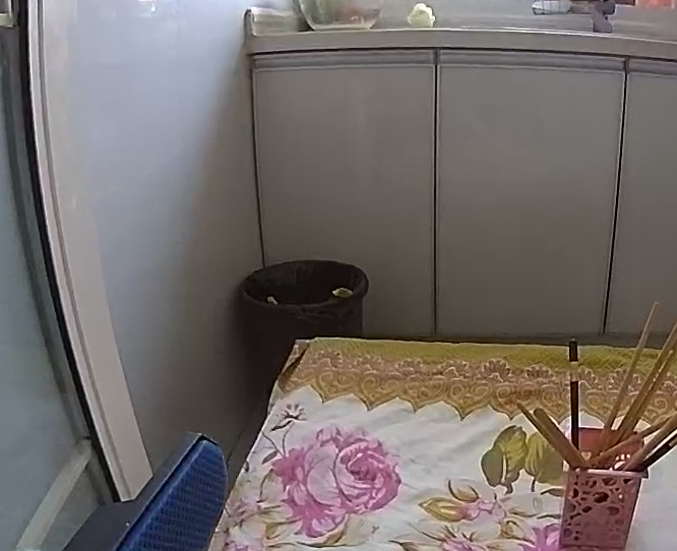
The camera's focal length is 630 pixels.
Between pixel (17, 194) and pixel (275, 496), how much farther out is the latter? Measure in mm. 202
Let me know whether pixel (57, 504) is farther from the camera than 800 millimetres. No
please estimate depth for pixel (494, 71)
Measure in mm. 1225
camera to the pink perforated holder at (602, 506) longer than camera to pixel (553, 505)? No
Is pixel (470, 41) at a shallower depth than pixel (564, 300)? Yes
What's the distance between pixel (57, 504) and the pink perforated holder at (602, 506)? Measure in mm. 484
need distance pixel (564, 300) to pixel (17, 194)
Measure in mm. 1224
